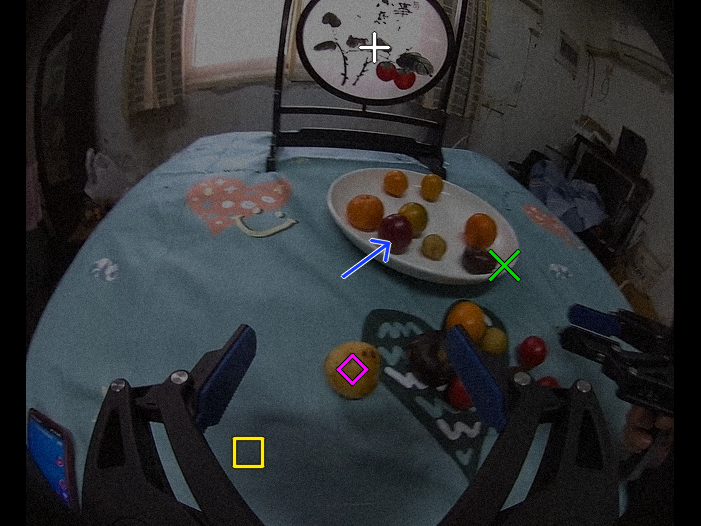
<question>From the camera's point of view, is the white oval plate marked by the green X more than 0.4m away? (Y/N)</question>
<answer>N</answer>
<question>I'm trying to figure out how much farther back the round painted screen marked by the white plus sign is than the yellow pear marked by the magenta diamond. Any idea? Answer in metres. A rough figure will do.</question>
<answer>0.20m</answer>
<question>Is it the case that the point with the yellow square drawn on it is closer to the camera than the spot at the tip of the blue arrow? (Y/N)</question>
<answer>Y</answer>
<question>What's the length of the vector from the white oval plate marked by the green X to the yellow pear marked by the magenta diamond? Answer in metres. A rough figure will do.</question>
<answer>0.20m</answer>
